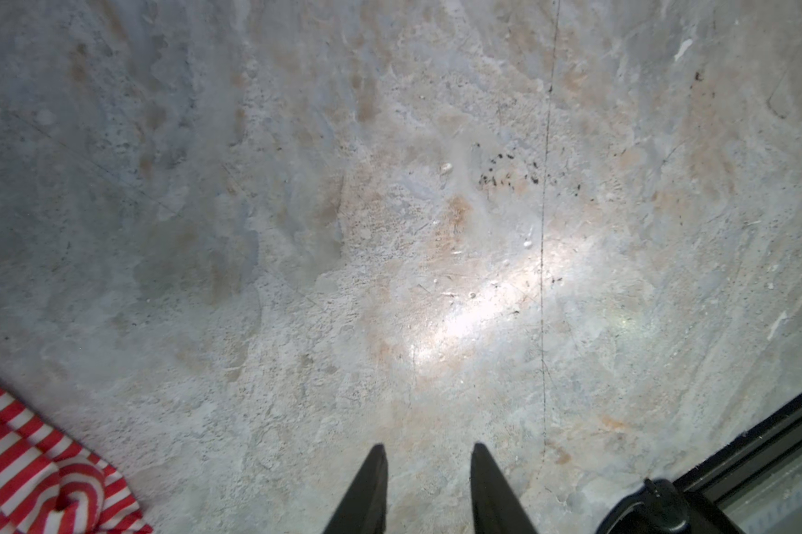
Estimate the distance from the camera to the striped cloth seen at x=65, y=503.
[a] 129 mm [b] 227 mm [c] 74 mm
[a] 129 mm
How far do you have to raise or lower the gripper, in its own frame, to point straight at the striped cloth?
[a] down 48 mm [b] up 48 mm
[a] down 48 mm
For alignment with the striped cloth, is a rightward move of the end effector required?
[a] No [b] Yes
[a] No
